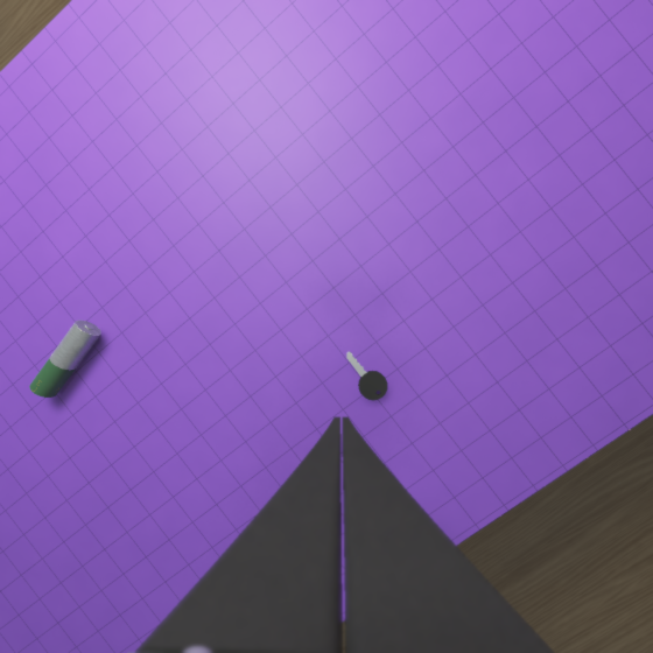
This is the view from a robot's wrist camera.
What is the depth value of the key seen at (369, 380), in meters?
0.280 m, roughly.
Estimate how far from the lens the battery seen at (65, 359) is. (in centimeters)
The battery seen at (65, 359) sits about 28.4 cm away.
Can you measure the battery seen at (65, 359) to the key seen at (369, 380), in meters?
approx 0.253 m
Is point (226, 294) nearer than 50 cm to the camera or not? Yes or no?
Yes.
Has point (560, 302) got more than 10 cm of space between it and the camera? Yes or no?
Yes.
